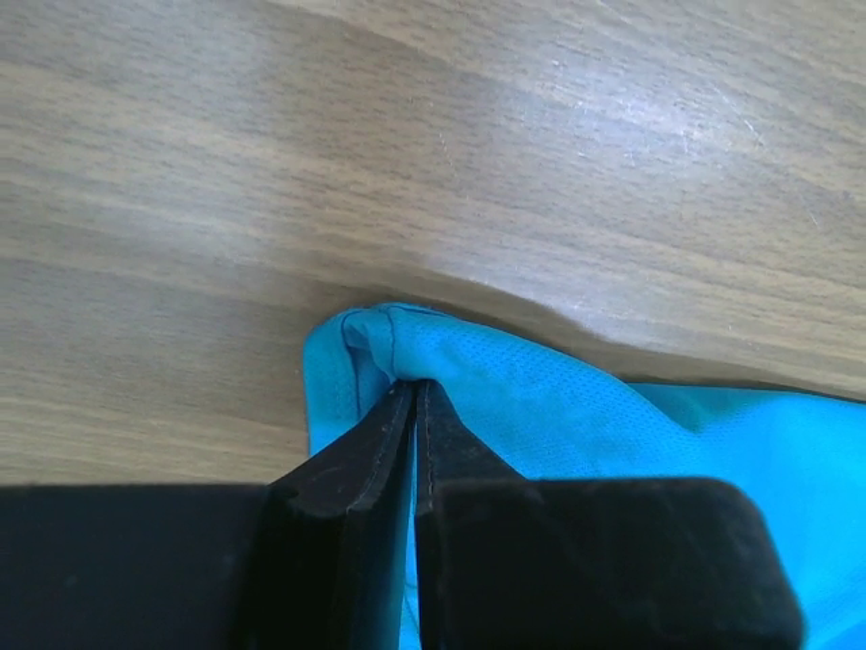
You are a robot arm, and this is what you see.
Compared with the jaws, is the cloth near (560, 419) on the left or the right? right
